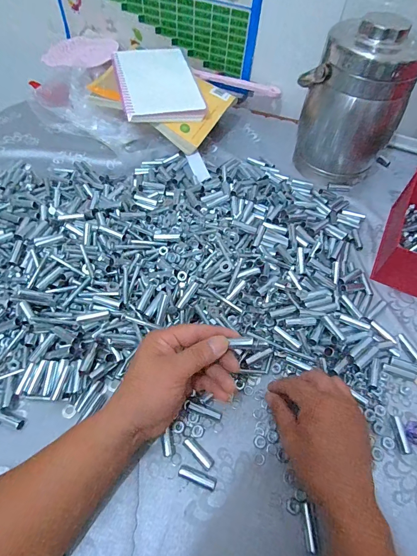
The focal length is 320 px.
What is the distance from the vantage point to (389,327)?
1.448ft

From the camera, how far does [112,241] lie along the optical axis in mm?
467

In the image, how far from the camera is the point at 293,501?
32.9 centimetres

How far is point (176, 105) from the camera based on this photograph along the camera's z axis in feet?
1.978

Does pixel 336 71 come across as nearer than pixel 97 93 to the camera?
Yes

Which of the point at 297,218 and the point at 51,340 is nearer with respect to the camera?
the point at 51,340

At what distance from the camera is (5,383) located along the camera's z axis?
37.9cm

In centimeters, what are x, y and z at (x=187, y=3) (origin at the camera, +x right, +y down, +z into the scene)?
(-4.2, -55.4, 65.2)

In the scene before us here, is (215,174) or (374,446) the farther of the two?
(215,174)

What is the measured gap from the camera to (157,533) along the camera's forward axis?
0.311 meters

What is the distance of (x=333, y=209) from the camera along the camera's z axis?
566 mm

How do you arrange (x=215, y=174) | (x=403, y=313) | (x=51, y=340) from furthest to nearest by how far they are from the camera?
1. (x=215, y=174)
2. (x=403, y=313)
3. (x=51, y=340)

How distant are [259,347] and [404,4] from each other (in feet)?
2.090

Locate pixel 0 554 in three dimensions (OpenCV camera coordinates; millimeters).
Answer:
(-161, 214, 249)

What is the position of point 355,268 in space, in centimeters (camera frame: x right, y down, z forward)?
(22.4, -1.5, 49.1)

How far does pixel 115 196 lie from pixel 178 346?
0.324 meters

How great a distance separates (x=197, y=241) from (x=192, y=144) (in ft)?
0.821

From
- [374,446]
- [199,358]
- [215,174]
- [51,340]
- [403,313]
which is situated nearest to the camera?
[199,358]

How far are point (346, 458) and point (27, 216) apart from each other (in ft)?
1.722

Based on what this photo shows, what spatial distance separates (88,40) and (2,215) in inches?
20.44

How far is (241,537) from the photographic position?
31.1cm

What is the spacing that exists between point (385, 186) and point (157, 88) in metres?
0.479

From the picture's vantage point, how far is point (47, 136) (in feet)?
2.203
